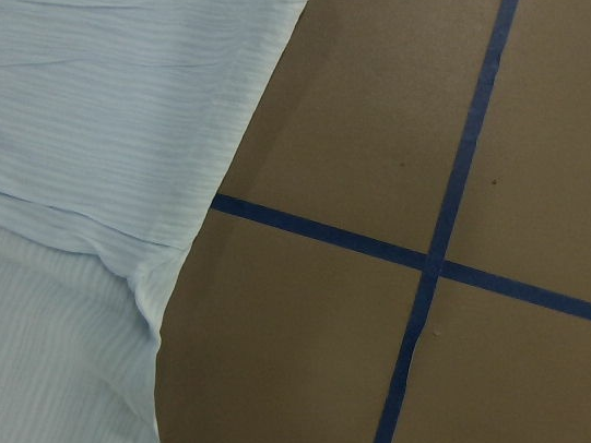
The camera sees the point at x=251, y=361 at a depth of 0.289 meters.
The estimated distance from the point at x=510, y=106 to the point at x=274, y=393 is 0.216 meters.
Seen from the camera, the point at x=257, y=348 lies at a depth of 0.289 meters.
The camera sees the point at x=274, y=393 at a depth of 0.288 meters.
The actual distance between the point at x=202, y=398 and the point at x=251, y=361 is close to 0.034 meters.
